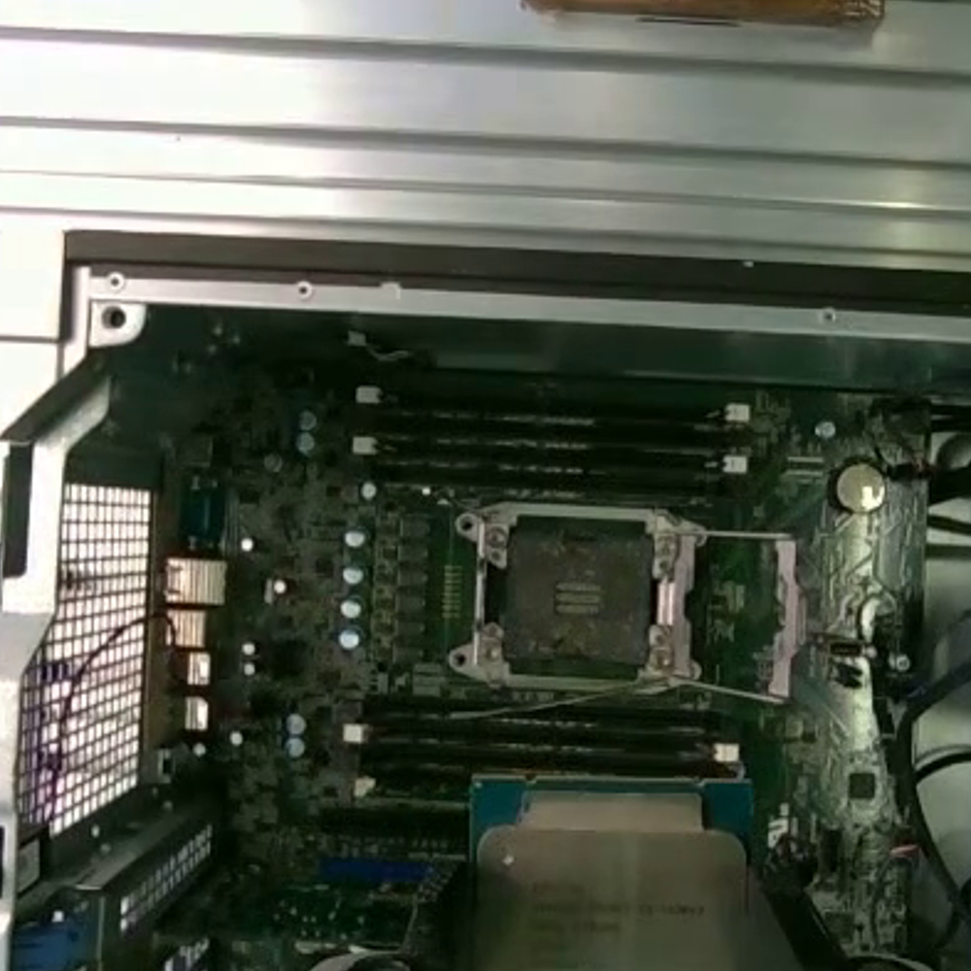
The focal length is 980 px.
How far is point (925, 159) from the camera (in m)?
0.429
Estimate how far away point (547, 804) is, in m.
0.157
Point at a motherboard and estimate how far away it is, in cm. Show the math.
Position in the image: (448, 579)
Edge pixels: (179, 663), (887, 681)
Size in the image = sqrt((887 - 179)^2 + (681 - 663)^2) = 708 px
True size ≈ 28.8 cm
Distance from the camera = focal length * true size / size in the image = 980 * 28.8 / 708 = 39.9 cm
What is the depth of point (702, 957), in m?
0.153
